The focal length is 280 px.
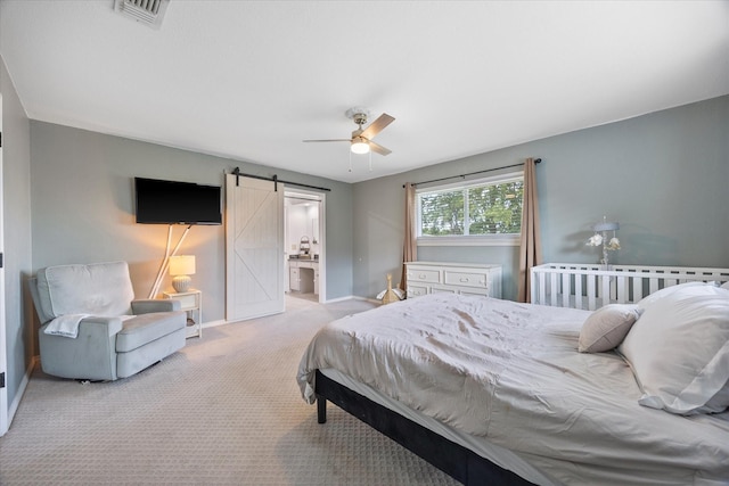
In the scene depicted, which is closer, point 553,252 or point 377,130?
point 377,130

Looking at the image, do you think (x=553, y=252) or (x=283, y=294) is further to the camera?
(x=283, y=294)

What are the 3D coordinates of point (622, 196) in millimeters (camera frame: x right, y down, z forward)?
(2857, -517, 3137)

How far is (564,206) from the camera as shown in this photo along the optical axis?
3514mm

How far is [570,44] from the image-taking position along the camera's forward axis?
6.36ft

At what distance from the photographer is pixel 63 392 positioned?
7.73ft

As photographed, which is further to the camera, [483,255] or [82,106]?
[483,255]

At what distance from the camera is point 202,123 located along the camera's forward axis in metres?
3.14

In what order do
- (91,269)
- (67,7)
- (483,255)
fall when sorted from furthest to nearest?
(483,255) > (91,269) > (67,7)

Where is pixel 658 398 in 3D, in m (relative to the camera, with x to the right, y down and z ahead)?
(0.97, 0.51, 0.93)

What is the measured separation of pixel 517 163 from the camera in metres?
3.87

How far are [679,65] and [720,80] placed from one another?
58cm

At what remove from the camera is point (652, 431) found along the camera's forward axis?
33.7 inches

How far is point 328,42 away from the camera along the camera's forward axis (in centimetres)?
192

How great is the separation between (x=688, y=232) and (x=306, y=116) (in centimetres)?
401

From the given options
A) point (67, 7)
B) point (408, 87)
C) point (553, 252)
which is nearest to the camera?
point (67, 7)

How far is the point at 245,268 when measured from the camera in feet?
14.9

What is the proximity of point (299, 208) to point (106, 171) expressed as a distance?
15.3 feet

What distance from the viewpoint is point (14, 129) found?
239 centimetres

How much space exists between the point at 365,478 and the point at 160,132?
4.03 metres

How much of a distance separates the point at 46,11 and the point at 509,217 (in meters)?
4.72

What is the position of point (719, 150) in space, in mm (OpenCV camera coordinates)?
(3298, -858, 2633)

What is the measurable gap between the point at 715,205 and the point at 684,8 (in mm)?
2021
